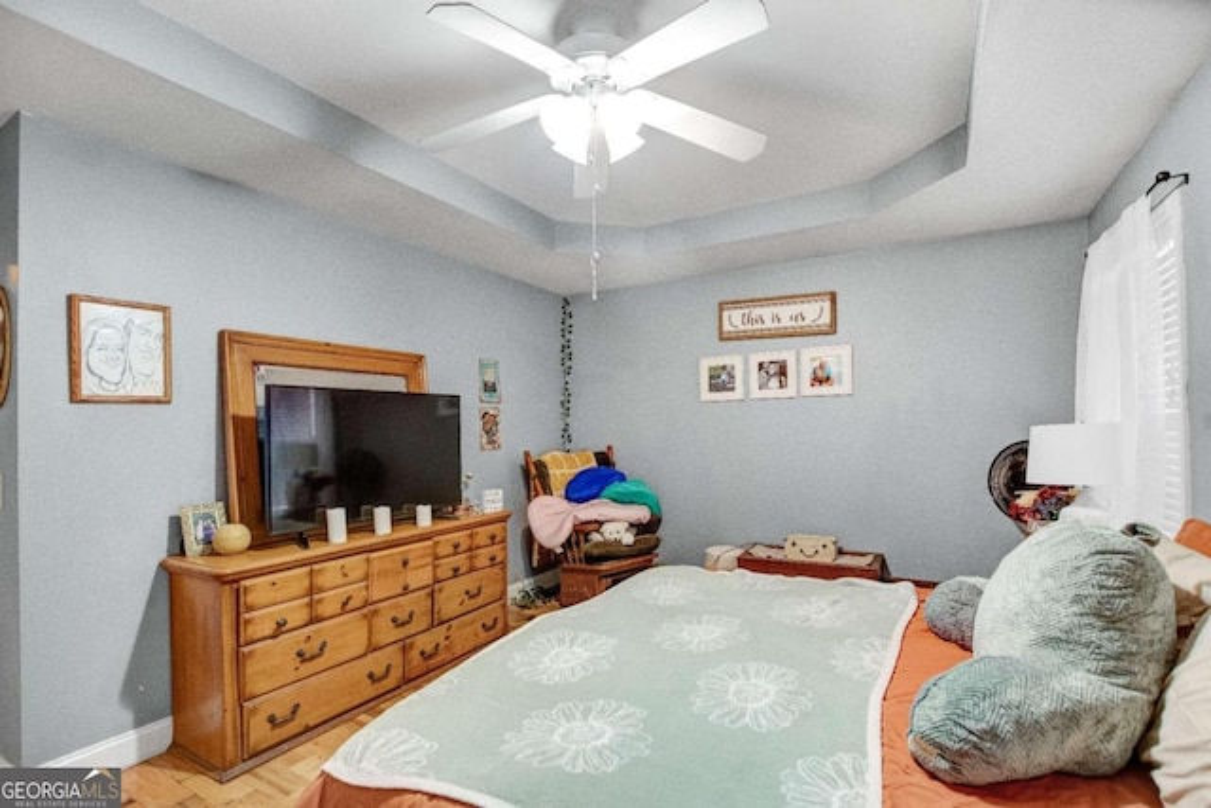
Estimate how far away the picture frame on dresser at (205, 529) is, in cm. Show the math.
Endpoints: (198, 503), (198, 556)
Physical size ~ 22.3 cm
Size in pixels = 556 - 503 = 53 px
Focal length ~ 630 px
Depth = focal length * physical size / size in pixels = 630 * 22.3 / 53 = 265.1 cm
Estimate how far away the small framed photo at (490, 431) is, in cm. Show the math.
Endpoints: (489, 406), (490, 451)
Physical size ~ 31.2 cm
Size in pixels = sqrt((490 - 489)**2 + (451 - 406)**2) = 45 px
Depth = focal length * physical size / size in pixels = 630 * 31.2 / 45 = 436.8 cm
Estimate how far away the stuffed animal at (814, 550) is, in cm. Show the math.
Endpoints: (783, 545), (838, 550)
Physical size ~ 35.4 cm
Size in pixels = sqrt((838 - 783)**2 + (550 - 545)**2) = 55 px
Depth = focal length * physical size / size in pixels = 630 * 35.4 / 55 = 405.5 cm
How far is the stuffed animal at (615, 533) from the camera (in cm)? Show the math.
Endpoints: (590, 533), (635, 538)
Physical size ~ 31.3 cm
Size in pixels = sqrt((635 - 590)**2 + (538 - 533)**2) = 45 px
Depth = focal length * physical size / size in pixels = 630 * 31.3 / 45 = 438.2 cm
